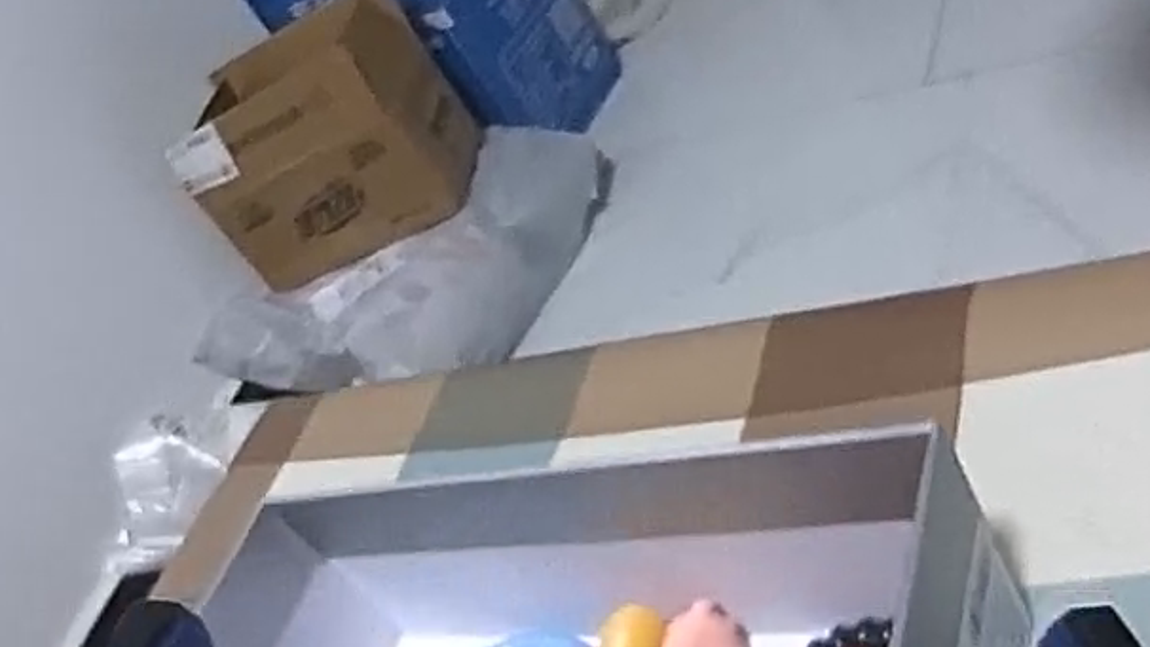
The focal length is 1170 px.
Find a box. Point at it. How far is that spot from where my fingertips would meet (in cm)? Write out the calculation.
Where the fingertips would meet: pixel (638, 621), depth ≈ 12.9 cm
Box: pixel (329, 141), depth ≈ 116.8 cm
Forward = object depth − fingertip depth = 116.8 − 12.9 = 103.9 cm
Right of the fingertips ≈ -30.8 cm
Down from the fingertips ≈ -19.8 cm
Total distance = √(forward² + right² + down²) = √(103.9² + (-30.8)² + (-19.8)²) = 110.2 cm
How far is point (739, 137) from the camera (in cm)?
131.3
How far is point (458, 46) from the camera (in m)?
1.32
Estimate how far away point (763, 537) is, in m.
0.23
